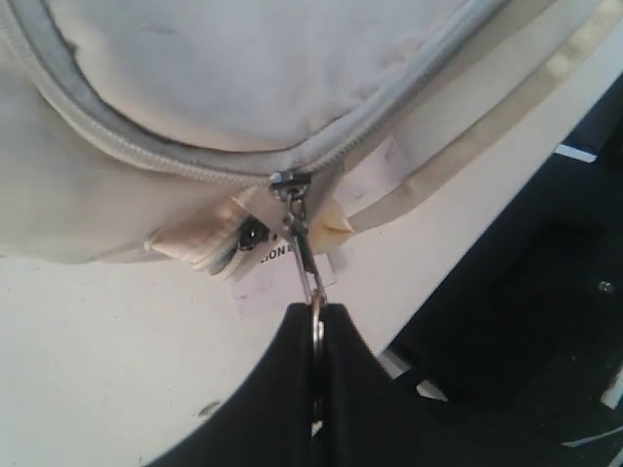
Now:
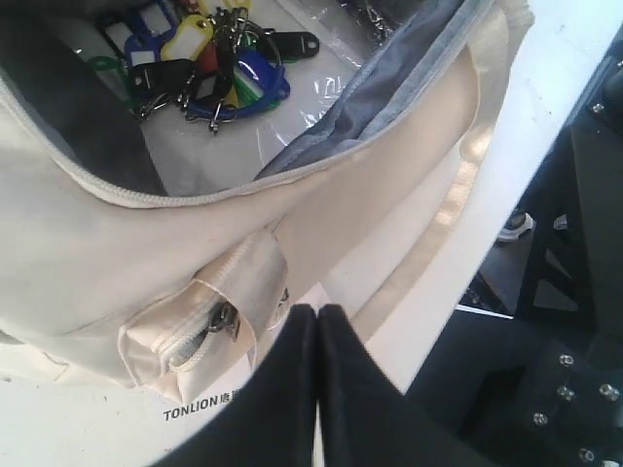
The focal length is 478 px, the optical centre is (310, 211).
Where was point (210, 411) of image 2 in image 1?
[272, 256]
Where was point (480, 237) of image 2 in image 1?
[589, 87]
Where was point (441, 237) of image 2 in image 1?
[546, 87]
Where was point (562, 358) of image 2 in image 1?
out of view
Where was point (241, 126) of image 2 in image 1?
out of view
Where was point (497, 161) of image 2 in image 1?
out of view
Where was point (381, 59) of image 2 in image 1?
out of view
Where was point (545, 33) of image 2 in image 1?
out of view
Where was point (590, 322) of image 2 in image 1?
out of view
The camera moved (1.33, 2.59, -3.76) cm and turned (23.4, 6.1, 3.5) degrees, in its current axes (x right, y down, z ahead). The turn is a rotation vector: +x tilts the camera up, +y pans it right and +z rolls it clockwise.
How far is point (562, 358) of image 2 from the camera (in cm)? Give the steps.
Match in image 1: out of view, so can't triangulate
Depth ≈ 35.9 cm
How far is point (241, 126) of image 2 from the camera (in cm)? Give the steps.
Match in image 1: out of view, so can't triangulate
Depth ≈ 33.9 cm
